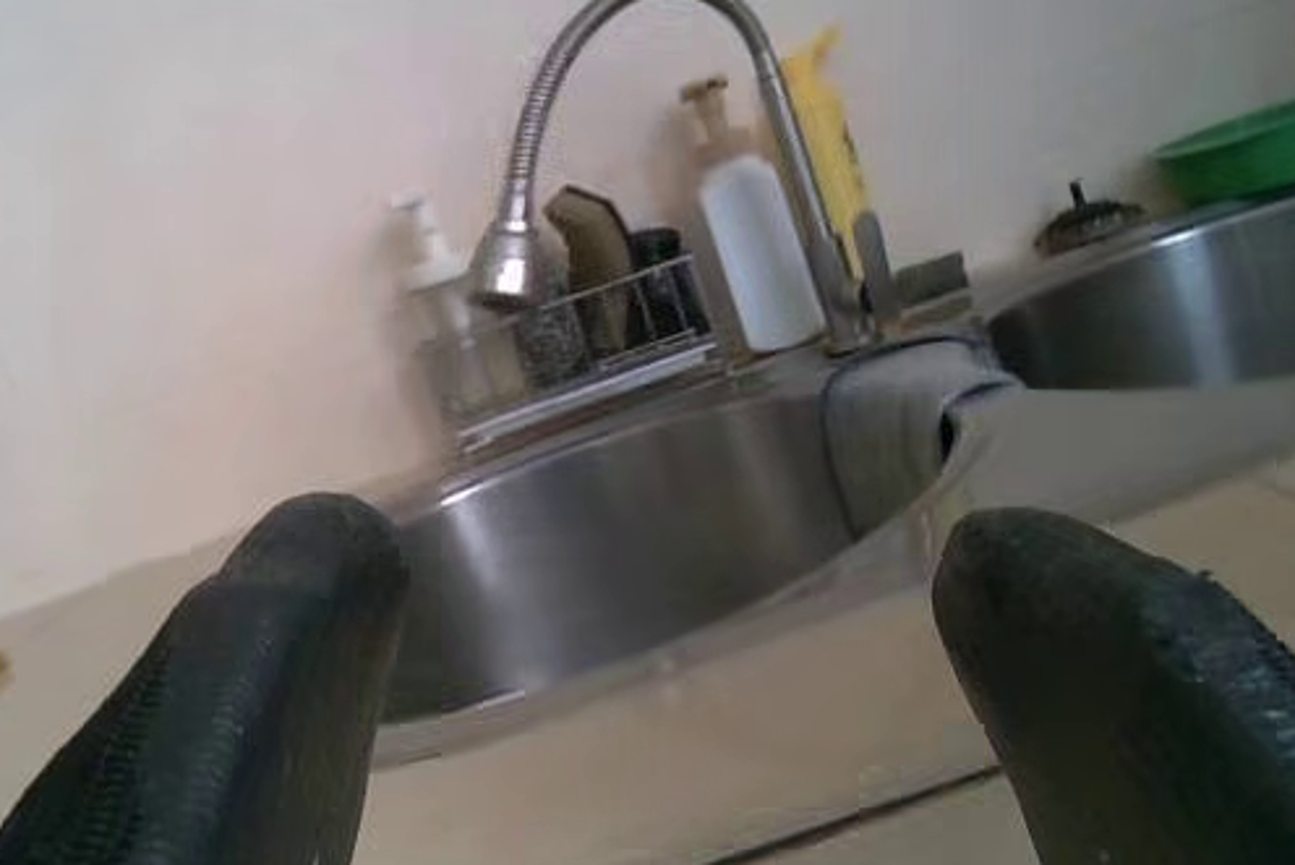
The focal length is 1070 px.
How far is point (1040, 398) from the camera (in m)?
0.456
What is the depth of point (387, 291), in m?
0.776
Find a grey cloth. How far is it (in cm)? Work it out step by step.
Pixel: (889, 406)
Edge pixels: (836, 477), (971, 342)
Apparent span = √((971 - 836)² + (477 - 342)²) = 191 px
True span ≈ 10.6 cm
Depth = focal length · true span / apparent span = 1070 · 10.6 / 191 = 59.4 cm
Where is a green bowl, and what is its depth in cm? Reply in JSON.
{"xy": [1291, 145], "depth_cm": 68.8}
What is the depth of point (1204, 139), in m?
0.782
